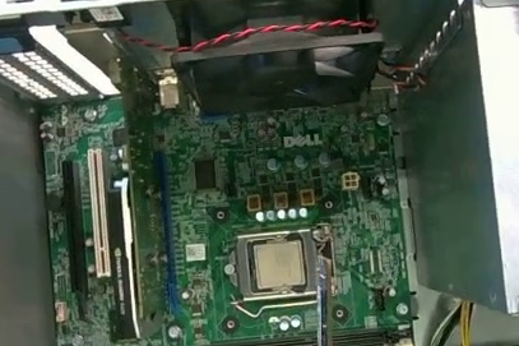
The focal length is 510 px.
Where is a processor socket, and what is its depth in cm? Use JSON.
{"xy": [276, 262], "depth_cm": 34.2}
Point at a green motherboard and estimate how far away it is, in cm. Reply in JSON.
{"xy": [193, 221], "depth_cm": 34.8}
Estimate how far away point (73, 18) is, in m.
0.22
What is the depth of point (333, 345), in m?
0.34
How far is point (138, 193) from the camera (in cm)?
28.4
